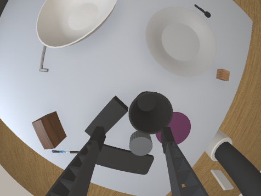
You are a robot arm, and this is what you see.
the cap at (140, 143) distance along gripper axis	9 centimeters.
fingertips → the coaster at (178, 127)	18 centimeters.
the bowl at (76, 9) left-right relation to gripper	Left.
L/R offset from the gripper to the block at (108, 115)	6 centimeters to the left.
